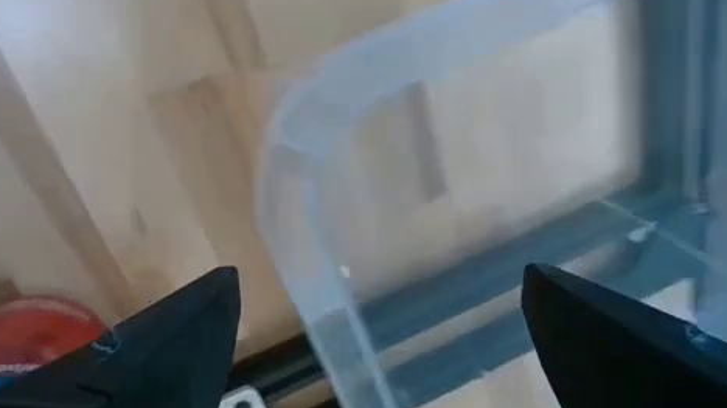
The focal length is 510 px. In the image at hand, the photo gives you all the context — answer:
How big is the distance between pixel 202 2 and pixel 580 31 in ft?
0.67

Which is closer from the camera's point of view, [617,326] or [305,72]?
[617,326]

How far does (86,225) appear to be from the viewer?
0.23 metres

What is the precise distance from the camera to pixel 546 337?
0.10m

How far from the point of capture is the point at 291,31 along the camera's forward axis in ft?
0.76

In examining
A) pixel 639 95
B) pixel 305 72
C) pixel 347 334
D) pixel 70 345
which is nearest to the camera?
pixel 70 345

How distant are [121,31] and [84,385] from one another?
18.8 cm

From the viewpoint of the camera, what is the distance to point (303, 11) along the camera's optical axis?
0.23 m

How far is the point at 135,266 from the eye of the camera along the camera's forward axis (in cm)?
24.2

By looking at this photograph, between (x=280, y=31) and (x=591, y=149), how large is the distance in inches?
8.13

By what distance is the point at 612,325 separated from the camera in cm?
7.9

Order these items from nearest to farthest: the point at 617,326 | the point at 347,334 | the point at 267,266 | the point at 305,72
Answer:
the point at 617,326 → the point at 305,72 → the point at 267,266 → the point at 347,334

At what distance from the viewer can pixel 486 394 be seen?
0.36 m

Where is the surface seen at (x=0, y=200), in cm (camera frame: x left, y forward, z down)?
(15.8, 21.1, -0.1)

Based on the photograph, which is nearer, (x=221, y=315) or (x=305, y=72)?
(x=221, y=315)

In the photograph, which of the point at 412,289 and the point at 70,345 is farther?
the point at 412,289

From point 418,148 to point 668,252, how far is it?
21.7 centimetres

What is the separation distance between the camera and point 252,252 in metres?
0.26

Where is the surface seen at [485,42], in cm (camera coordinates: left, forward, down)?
(-6.4, 26.8, -8.5)

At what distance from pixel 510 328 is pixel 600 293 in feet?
0.87

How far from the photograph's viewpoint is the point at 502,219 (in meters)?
0.32

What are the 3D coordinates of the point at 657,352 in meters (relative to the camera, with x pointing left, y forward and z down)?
(-0.040, 0.070, 0.020)

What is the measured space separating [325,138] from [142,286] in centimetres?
11.8
